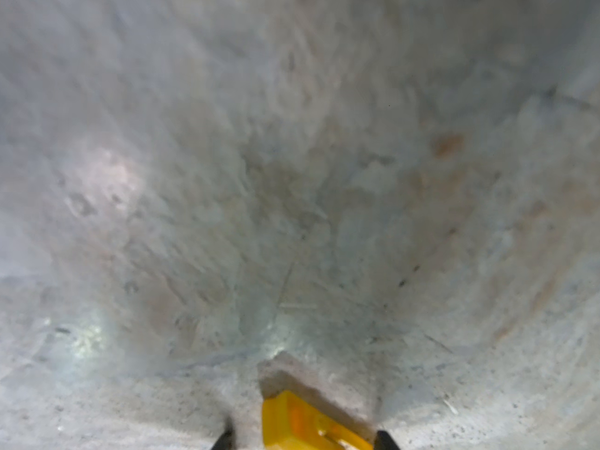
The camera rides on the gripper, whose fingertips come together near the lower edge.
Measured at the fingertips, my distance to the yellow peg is 1.6 cm.
